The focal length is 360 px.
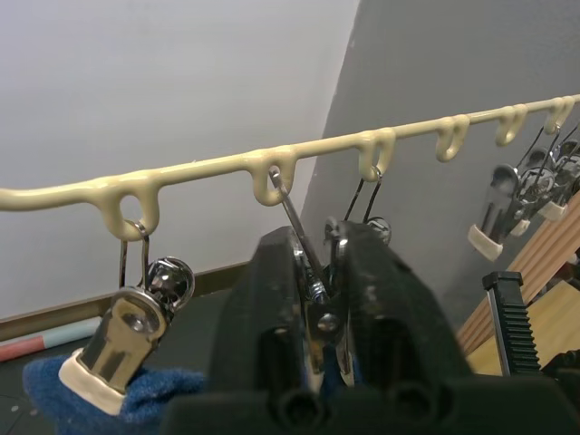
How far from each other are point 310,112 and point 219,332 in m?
0.938

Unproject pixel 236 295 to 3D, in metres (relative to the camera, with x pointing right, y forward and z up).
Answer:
(-0.012, 0.074, -0.016)

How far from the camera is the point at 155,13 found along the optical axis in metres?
0.652

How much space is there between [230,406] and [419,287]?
0.044 metres

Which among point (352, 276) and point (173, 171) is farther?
point (173, 171)

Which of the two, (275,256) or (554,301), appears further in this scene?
(554,301)

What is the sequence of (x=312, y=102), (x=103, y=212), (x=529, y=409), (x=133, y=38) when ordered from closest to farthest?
(x=529, y=409) < (x=103, y=212) < (x=133, y=38) < (x=312, y=102)

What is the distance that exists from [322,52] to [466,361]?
2.990ft

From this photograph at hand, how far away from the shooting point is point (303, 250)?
9.4cm

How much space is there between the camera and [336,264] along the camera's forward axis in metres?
0.086

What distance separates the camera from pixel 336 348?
9.0cm

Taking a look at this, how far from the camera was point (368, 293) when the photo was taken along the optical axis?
2.75 inches

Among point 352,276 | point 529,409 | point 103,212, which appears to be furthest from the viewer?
point 103,212

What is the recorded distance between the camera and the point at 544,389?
2.03 inches

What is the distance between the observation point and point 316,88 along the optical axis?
3.018ft

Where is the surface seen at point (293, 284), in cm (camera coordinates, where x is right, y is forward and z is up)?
(0.0, 7.5, -1.4)

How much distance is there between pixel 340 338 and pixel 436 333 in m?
0.029

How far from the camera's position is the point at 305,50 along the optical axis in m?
0.842

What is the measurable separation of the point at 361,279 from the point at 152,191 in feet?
0.234

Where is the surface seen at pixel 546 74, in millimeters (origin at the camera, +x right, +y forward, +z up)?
(404, 569, 228)

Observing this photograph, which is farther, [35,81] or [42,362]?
[35,81]

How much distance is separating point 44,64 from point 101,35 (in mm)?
108

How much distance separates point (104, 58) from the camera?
0.651 m
